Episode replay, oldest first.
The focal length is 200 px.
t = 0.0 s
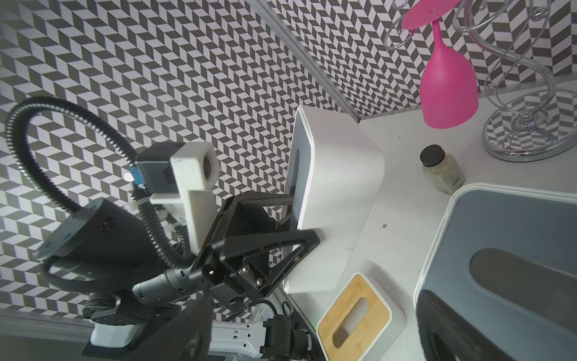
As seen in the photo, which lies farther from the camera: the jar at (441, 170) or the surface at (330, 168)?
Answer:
The jar at (441, 170), it's more distant.
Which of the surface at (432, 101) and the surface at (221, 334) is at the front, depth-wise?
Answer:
I'd say the surface at (432, 101).
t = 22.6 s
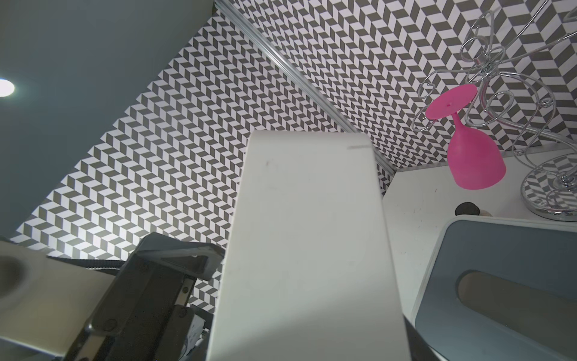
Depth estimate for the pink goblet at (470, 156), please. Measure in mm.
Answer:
Estimated at 367mm.
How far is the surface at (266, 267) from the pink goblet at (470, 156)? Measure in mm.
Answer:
It's about 445mm.
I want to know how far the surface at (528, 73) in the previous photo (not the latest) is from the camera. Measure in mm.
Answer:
The surface at (528, 73) in the previous photo (not the latest) sits about 438mm away.
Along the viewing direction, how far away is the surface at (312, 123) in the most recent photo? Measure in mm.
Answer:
About 820mm from the camera.
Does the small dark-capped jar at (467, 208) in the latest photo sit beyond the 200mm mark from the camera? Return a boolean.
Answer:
True
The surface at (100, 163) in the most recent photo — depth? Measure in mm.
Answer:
The surface at (100, 163) in the most recent photo sits about 618mm away.
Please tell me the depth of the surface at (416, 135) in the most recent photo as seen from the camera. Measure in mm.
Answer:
694mm, roughly.
